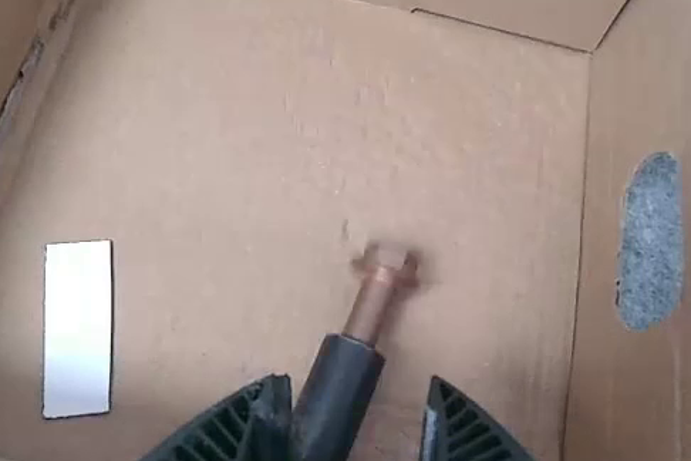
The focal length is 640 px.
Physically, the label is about 5 cm in length.
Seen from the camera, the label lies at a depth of 18 cm.
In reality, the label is 2 cm wide.
